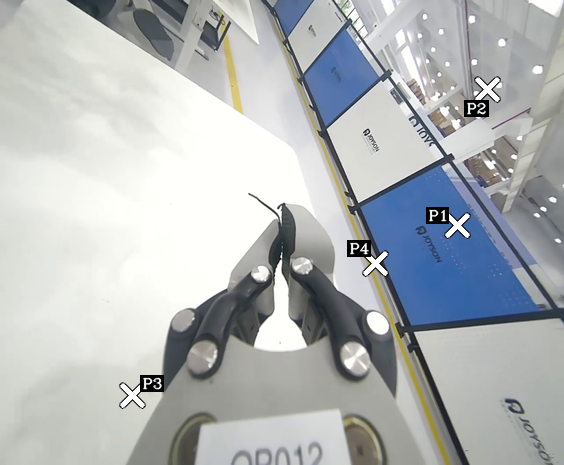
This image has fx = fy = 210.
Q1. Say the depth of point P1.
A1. 6.1ft

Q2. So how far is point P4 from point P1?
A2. 2.8ft

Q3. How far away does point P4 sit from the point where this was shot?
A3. 7.5ft

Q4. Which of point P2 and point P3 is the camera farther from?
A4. point P2

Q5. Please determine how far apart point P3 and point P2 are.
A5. 22.3ft

